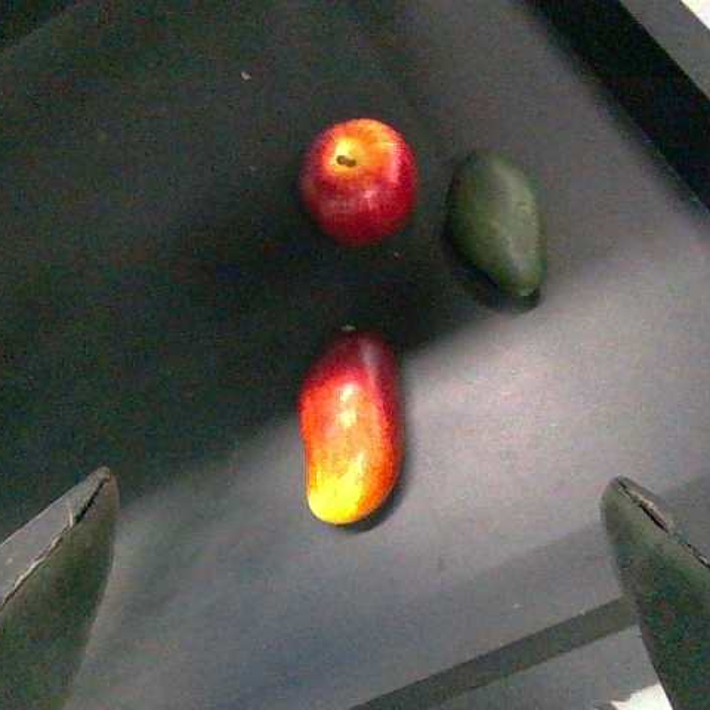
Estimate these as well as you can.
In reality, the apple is 75 mm wide.
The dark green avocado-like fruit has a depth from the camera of 362 mm.
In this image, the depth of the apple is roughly 373 mm.
